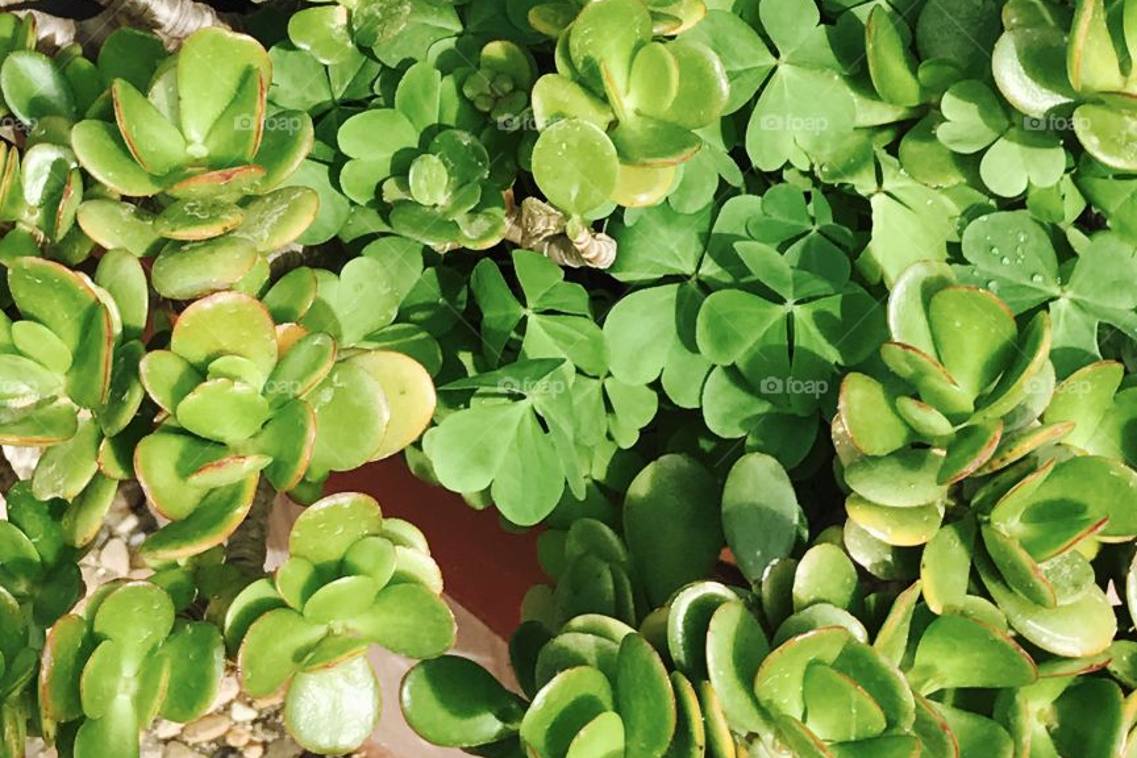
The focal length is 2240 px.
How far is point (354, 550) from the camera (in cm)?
61.1
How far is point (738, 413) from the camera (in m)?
0.707
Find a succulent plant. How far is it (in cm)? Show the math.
Pixel: (259, 413)
Edges: (136, 461), (415, 363)
Size in the image = √((415 - 136)² + (461 - 363)²) = 296 px
Real size ≈ 8.0 cm
Depth = focal length · real size / size in the image = 2240 · 8.0 / 296 = 60.5 cm
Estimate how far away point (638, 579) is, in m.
0.664
